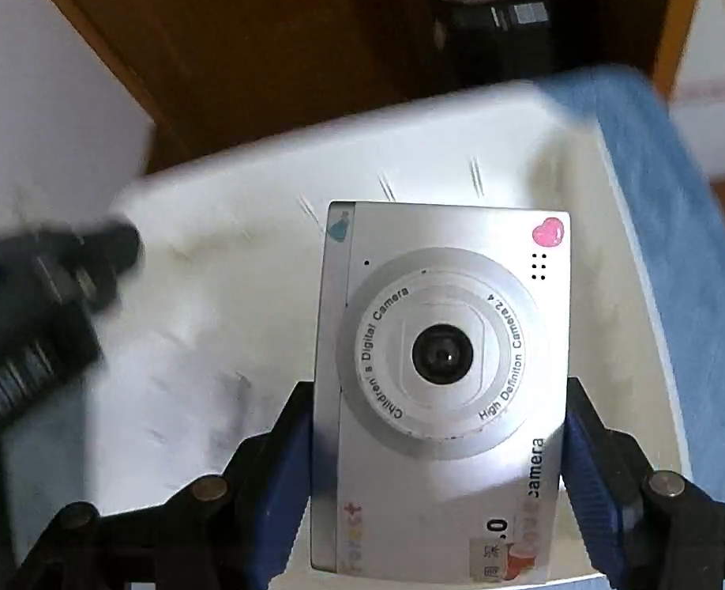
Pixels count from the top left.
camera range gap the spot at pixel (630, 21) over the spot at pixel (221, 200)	24.6 centimeters.
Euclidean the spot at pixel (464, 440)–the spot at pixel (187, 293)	31.1 centimeters.
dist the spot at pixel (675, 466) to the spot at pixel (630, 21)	67.4 centimeters.
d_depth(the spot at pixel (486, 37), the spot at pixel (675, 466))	61.2 centimeters.
